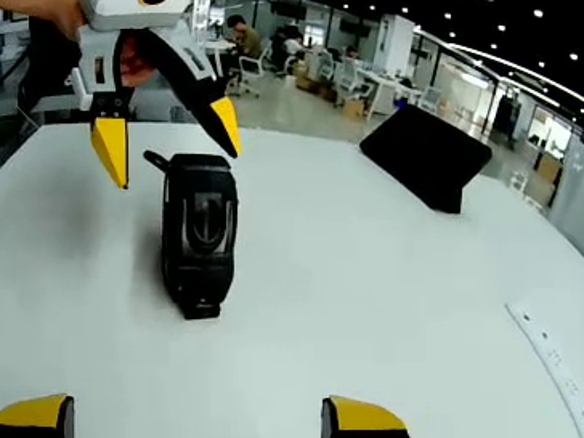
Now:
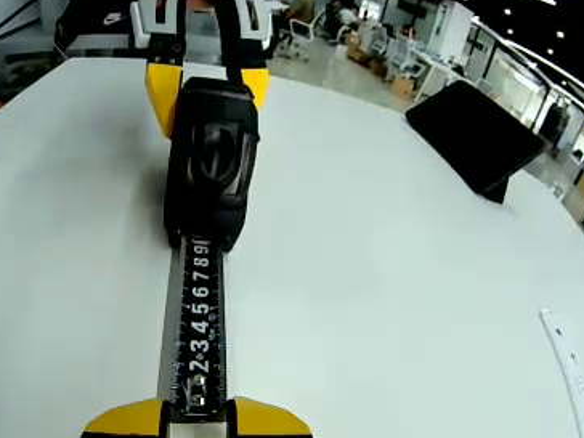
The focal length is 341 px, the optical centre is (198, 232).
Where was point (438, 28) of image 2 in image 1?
[382, 43]
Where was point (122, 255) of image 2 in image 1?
[129, 315]
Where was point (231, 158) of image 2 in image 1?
[219, 223]
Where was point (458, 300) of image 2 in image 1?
[427, 308]
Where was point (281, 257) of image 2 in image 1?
[266, 298]
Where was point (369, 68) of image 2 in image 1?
[319, 94]
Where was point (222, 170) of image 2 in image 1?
[212, 234]
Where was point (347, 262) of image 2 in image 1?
[323, 293]
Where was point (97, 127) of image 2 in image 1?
[79, 196]
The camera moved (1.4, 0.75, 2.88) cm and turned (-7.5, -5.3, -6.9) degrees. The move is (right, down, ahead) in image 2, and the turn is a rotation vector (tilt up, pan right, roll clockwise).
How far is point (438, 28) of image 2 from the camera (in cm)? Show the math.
Same point in image 1: (382, 43)
Lens distortion: too large to triangulate
Depth: about 364.8 cm
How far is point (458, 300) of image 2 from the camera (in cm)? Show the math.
Same point in image 1: (427, 308)
Lens distortion: too large to triangulate
Depth: about 19.4 cm
